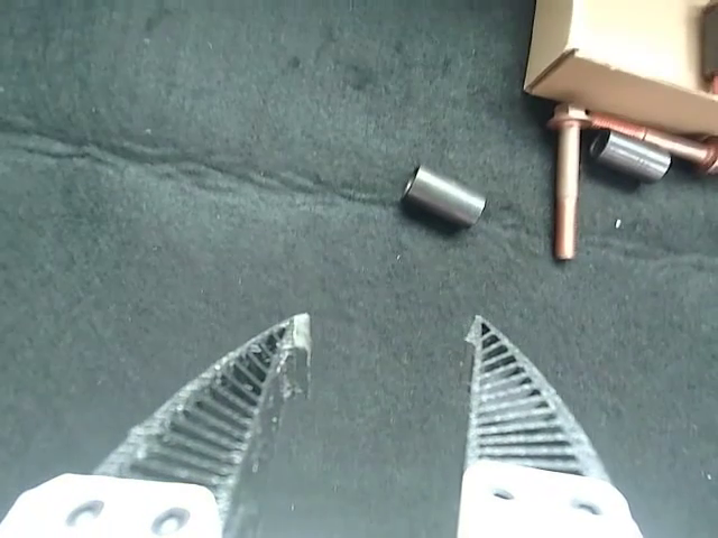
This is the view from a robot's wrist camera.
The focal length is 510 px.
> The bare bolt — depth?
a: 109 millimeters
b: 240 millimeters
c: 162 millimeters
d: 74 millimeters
b: 240 millimeters
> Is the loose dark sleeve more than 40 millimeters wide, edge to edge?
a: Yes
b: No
b: No
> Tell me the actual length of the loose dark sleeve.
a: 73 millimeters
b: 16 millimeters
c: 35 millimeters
c: 35 millimeters
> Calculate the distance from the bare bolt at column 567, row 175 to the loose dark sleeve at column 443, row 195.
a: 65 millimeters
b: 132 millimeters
a: 65 millimeters
